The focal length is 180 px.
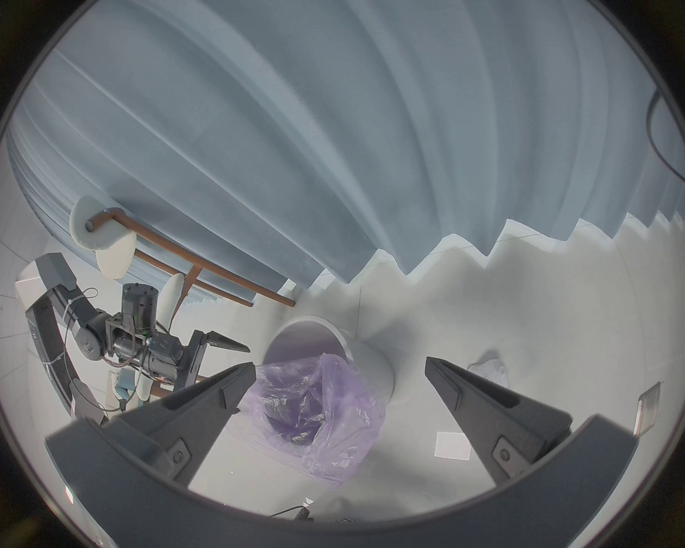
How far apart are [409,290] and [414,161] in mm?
331

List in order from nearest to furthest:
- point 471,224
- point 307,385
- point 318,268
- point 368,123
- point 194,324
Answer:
point 368,123 < point 307,385 < point 471,224 < point 318,268 < point 194,324

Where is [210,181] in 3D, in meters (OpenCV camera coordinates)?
(-0.300, -0.213, 0.342)

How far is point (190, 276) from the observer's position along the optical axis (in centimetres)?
45.7

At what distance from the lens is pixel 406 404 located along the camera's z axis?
36.1 cm

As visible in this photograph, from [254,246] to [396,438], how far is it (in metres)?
0.605

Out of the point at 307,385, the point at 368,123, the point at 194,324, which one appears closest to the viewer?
the point at 368,123

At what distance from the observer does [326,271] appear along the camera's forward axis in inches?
27.07

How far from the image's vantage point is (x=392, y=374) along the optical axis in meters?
0.415

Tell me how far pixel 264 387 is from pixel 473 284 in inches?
20.36

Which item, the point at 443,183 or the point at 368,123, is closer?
the point at 368,123

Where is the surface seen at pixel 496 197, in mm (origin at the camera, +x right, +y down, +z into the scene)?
(256, -127, 234)

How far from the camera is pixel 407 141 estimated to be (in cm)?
24.6

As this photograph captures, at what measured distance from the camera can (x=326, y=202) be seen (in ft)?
1.295

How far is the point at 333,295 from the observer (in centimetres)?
63.1

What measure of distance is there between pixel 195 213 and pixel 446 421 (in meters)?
0.735

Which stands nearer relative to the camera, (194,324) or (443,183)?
(443,183)

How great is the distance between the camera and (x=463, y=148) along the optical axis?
0.714 feet

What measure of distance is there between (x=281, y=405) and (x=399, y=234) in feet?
1.279

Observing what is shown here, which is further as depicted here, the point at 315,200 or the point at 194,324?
the point at 194,324

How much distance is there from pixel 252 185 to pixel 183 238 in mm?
379

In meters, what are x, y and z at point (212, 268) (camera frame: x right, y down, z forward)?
(-0.377, -0.016, 0.477)

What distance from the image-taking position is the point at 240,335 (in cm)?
84.4
